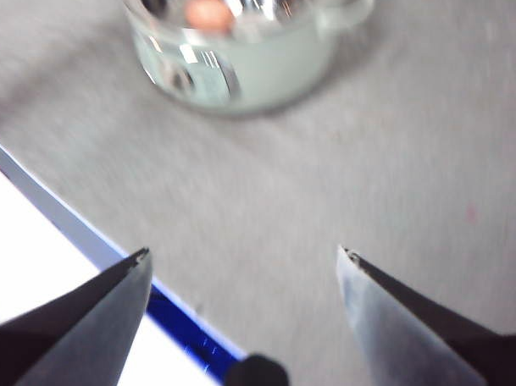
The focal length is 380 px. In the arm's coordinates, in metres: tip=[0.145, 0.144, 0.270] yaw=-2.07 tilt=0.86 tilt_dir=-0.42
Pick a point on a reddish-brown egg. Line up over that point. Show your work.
Reddish-brown egg: at (209, 12)
Going straight down, the gripper lands at: (272, 346)
Offset right in the image ≈ -0.065 m
Offset up in the image ≈ 0.344 m
Image right, in the arm's axes = (cos(yaw), sin(yaw)) = (cos(-2.07), sin(-2.07)) = (-0.479, -0.878)
Image up, in the arm's axes = (-sin(yaw), cos(yaw)) = (0.878, -0.479)
Move = offset right × image right + offset up × image up = -0.065 × (-0.479, -0.878) + 0.344 × (0.878, -0.479) = (0.333, -0.108) m
Goal = tip + move = (0.145, 0.144) + (0.333, -0.108) = (0.478, 0.036) m
Length of the move = √(0.333² + (-0.108)²) = 0.350 m
Lined up already (within 0.02 m)? 0.350 ≥ 0.02, so no
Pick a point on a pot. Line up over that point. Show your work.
Pot: at (246, 67)
Going straight down, the gripper lands at: (272, 346)
Offset right in the image ≈ -0.020 m
Offset up in the image ≈ 0.243 m
Image right, in the arm's axes = (cos(yaw), sin(yaw)) = (cos(-2.07), sin(-2.07)) = (-0.479, -0.878)
Image up, in the arm's axes = (-sin(yaw), cos(yaw)) = (0.878, -0.479)
Move = offset right × image right + offset up × image up = -0.020 × (-0.479, -0.878) + 0.243 × (0.878, -0.479) = (0.223, -0.099) m
Goal = tip + move = (0.145, 0.144) + (0.223, -0.099) = (0.368, 0.045) m
Length of the move = √(0.223² + (-0.099)²) = 0.244 m
Lined up already (within 0.02 m)? 0.244 ≥ 0.02, so no
